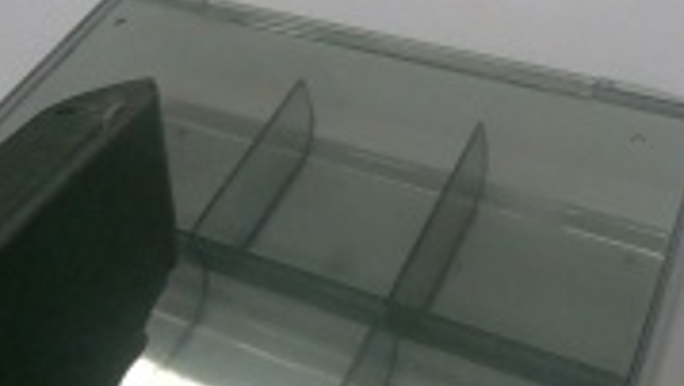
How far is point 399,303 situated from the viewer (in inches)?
8.89

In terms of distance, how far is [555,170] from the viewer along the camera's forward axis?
0.243 m

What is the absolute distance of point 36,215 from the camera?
77mm

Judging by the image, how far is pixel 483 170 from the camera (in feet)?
0.812

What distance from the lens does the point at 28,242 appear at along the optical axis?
76mm

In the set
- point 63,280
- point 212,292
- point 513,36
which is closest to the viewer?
point 63,280

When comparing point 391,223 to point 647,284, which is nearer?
point 647,284

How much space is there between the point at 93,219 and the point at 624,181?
0.182m

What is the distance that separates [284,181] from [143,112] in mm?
164

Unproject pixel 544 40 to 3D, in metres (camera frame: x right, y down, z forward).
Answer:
(0.070, -0.053, 0.277)

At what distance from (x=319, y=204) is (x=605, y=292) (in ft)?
0.289

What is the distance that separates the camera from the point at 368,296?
0.756ft

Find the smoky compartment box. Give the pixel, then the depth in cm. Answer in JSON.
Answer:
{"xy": [410, 300], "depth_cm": 22.6}

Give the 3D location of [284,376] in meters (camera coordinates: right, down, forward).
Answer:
(-0.014, 0.047, 0.222)

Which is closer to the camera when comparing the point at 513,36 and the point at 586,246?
the point at 586,246

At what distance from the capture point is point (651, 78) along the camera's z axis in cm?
25.6

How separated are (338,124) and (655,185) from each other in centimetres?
10.2

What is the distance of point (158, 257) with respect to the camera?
10.1 centimetres
